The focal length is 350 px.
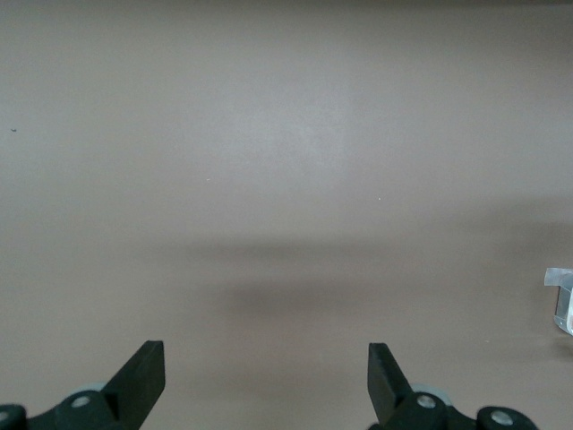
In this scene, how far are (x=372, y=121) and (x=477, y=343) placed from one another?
41.5 centimetres

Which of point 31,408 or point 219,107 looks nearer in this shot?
point 219,107

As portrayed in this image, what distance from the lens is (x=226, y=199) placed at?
1.830ft

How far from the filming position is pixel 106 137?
546mm

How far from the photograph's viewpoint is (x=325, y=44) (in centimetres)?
53.2

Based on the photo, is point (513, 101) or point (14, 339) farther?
point (14, 339)

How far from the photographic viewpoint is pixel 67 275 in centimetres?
57.0

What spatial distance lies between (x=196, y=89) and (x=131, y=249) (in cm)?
27.8

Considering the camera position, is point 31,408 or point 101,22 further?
point 31,408

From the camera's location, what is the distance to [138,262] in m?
0.569

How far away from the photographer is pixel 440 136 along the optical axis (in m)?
0.548

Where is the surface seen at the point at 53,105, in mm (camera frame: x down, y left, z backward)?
(-178, 371, -540)

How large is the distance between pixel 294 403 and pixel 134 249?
37.7 centimetres

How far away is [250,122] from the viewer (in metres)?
0.545

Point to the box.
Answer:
(562, 297)

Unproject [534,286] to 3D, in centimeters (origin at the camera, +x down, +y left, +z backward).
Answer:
(11.3, -41.1, -57.7)

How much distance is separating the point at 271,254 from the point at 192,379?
257 millimetres

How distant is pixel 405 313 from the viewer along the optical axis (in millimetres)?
580
